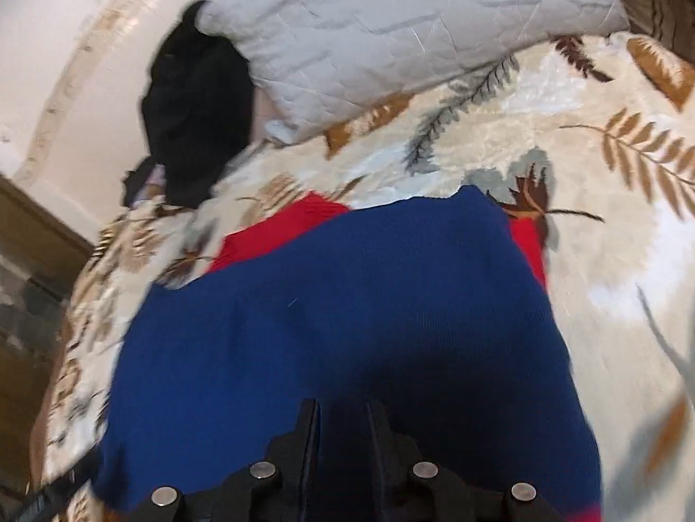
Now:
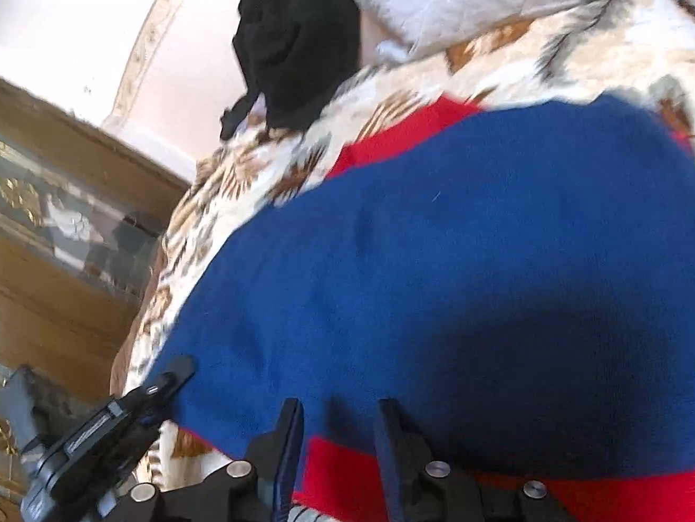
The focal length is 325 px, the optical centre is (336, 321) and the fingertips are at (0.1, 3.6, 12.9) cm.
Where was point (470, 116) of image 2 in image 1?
[332, 216]
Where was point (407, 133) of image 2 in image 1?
[279, 229]
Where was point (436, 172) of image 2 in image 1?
[301, 272]
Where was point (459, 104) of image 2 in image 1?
[326, 200]
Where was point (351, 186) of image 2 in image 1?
[231, 280]
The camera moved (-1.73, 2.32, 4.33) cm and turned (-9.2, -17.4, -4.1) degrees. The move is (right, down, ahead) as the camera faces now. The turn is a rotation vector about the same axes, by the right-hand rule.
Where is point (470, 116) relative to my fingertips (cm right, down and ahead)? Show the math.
In image 1: (332, 216)
Lens distortion: too large to triangulate
Depth by eye ≈ 17.9 cm
Right of the camera ≈ 9.3 cm
Down from the camera ≈ -14.3 cm
Offset = (right, down, depth) − fingertips = (9.3, -14.3, 17.9) − (0.1, 3.6, 12.9) = (9.2, -17.9, 5.0) cm
Is that point where the fingertips would close? no
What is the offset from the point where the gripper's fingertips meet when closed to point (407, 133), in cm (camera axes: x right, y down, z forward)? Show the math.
In image 1: (279, 229)
Lens distortion: too large to triangulate
Depth by eye ≈ 22.4 cm
Right of the camera ≈ 5.7 cm
Down from the camera ≈ -15.0 cm
Offset = (right, down, depth) − fingertips = (5.7, -15.0, 22.4) − (0.1, 3.6, 12.9) = (5.6, -18.6, 9.5) cm
Is that point where the fingertips would close? no
